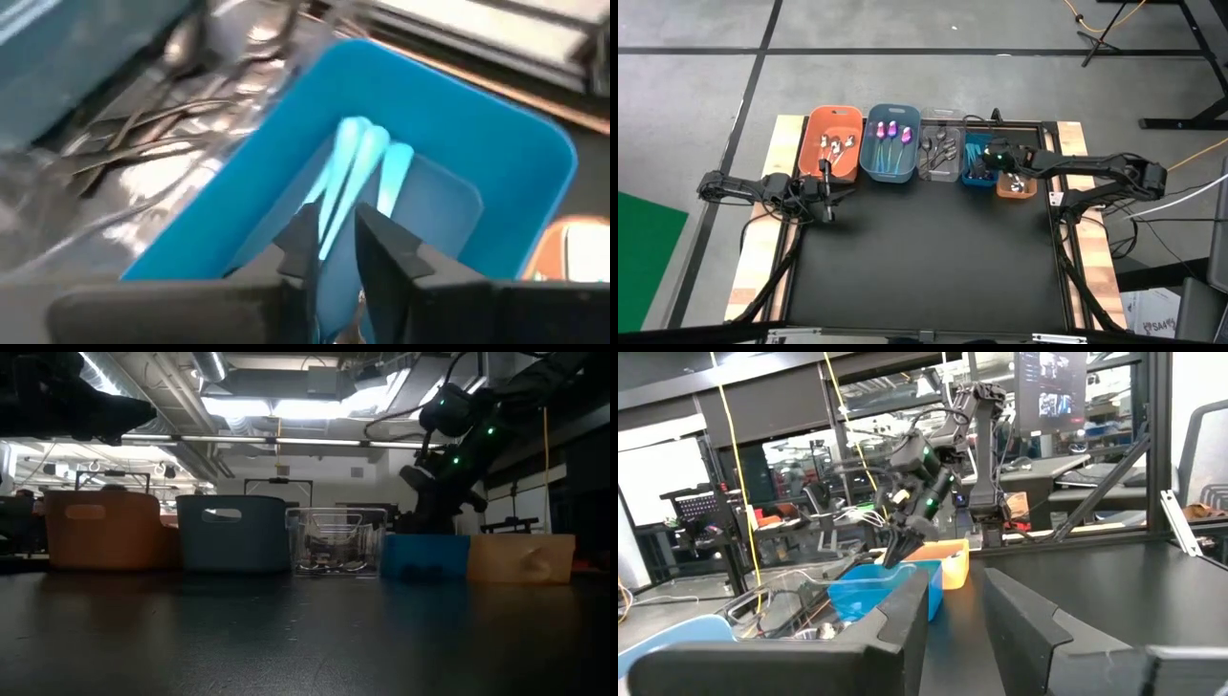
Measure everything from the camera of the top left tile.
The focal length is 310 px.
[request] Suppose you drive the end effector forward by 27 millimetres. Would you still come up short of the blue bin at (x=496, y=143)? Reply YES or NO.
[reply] YES
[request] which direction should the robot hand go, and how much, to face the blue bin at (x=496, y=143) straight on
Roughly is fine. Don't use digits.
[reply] Right: ninety millimetres, then up: thirteen millimetres
